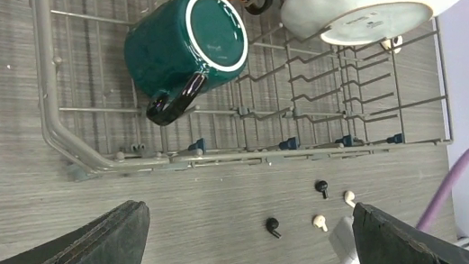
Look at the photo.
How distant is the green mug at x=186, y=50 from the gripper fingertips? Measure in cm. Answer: 18.0 cm
